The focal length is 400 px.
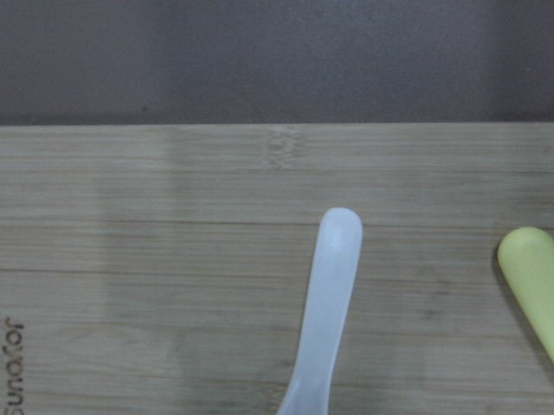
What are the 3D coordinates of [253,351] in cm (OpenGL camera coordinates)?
(-1.1, -6.2, -17.0)

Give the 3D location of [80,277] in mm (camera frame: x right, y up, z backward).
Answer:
(-86, -31, -175)

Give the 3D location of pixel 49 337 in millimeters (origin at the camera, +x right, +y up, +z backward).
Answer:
(-101, -58, -177)

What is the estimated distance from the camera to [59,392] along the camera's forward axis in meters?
0.177

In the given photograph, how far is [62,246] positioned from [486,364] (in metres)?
0.185

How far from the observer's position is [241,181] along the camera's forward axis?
6.62 inches

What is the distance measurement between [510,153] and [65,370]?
21.0cm

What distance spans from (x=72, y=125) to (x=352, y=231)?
0.139m

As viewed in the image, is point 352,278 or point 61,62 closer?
point 352,278

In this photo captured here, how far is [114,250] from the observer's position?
17.3cm

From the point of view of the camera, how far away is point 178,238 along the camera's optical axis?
0.171 metres

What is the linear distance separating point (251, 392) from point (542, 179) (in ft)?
0.486

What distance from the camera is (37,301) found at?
17.6cm

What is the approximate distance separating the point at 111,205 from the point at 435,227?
13.7 centimetres

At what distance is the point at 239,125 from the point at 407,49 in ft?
0.268

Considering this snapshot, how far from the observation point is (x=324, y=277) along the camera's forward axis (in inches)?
5.97

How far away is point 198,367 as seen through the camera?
172mm

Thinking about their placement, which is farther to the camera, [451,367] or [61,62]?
[61,62]

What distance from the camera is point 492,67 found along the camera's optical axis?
174mm

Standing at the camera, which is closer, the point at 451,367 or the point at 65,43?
the point at 451,367

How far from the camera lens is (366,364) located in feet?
0.547
